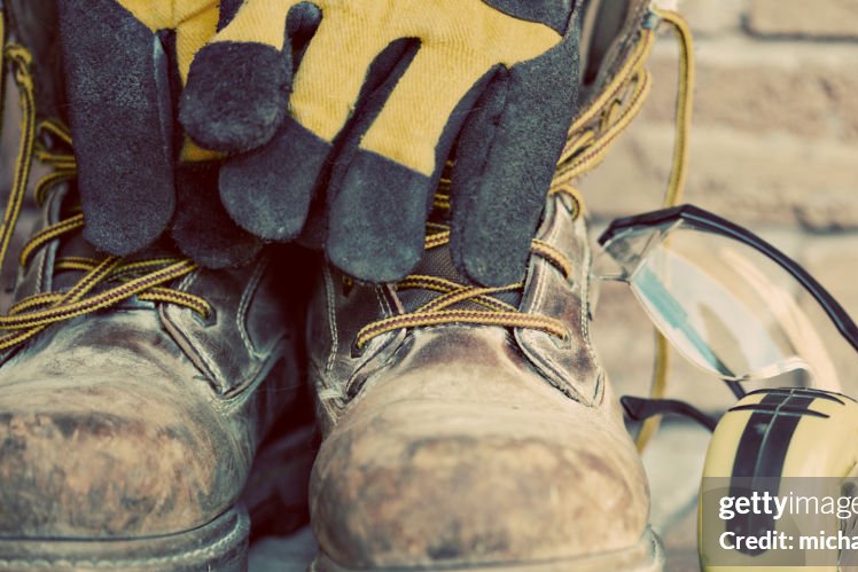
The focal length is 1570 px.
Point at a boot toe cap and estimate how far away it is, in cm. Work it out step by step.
Location: (476, 485)
Edge pixels: (311, 490), (645, 480)
Apparent size = √((645 - 311)² + (490 - 480)²) = 334 px
Real size ≈ 10.3 cm
Depth = focal length · real size / apparent size = 1570 · 10.3 / 334 = 48.4 cm
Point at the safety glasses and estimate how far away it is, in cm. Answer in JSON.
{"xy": [753, 322], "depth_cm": 64.4}
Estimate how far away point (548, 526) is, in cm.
47.6
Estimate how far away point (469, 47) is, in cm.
54.1
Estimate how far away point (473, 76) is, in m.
0.541
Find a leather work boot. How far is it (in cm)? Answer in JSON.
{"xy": [476, 470], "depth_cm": 47.8}
